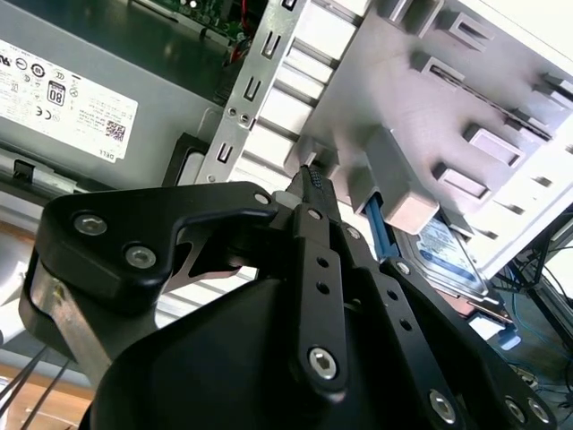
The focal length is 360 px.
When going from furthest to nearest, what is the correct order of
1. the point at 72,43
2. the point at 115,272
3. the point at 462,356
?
1. the point at 72,43
2. the point at 462,356
3. the point at 115,272

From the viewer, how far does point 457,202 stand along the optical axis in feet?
1.261

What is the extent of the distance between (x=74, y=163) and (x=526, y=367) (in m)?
2.276

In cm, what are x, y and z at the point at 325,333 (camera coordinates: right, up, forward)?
(0.8, -2.4, 6.9)

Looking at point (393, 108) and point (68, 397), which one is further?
point (68, 397)

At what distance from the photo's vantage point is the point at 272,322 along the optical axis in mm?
76

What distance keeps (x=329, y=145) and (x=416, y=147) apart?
0.087 meters

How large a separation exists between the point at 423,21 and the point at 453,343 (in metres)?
0.258

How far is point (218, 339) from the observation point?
2.60 inches

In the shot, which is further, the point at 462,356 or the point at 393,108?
the point at 393,108

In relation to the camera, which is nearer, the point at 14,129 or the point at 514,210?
the point at 14,129

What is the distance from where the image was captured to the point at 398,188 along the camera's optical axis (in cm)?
24.2

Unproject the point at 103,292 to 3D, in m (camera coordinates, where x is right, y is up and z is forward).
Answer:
(-0.036, -0.016, 0.069)

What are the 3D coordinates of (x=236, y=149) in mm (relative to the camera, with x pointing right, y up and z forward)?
(-26, 34, 189)

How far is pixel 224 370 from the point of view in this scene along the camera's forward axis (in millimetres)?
61

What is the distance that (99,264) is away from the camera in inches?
2.66

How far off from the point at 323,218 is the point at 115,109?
14.1cm

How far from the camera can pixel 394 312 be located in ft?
0.282

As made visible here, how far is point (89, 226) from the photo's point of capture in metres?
0.075

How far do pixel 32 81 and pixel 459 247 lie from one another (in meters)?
0.349

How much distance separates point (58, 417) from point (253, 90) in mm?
1103

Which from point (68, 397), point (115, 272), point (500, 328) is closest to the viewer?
point (115, 272)

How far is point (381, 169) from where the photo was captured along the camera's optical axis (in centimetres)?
29.6
